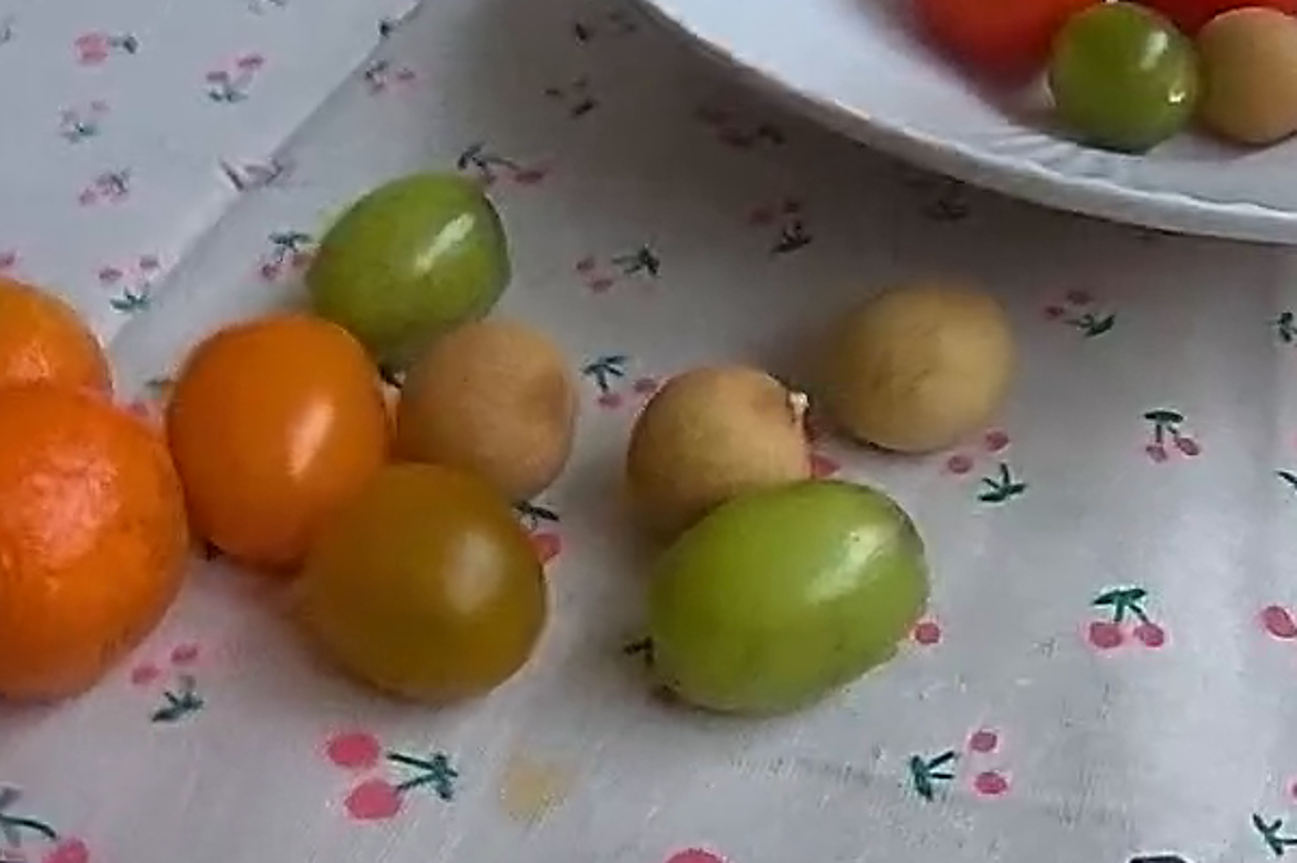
- Quick check: width of the green tomato near (x=790, y=587)?
- 3.5 centimetres.
- Not the pixel distance, the real one: how far is the glossy green oval fruit near (x=406, y=268) from the green tomato near (x=790, y=587)?
- 8.7 centimetres.
- Camera-to-glossy green oval fruit near (x=406, y=268) range?
- 24.3 centimetres.
